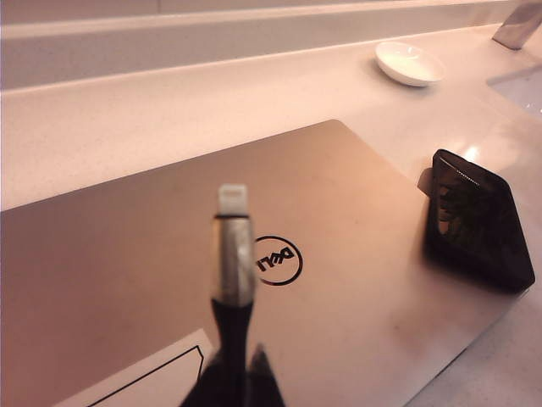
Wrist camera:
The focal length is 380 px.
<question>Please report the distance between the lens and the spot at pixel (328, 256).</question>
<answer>272 millimeters.</answer>
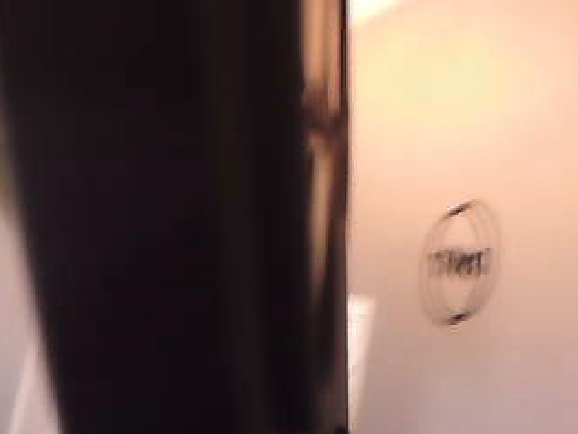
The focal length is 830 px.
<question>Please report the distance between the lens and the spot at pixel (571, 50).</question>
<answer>237 millimeters.</answer>
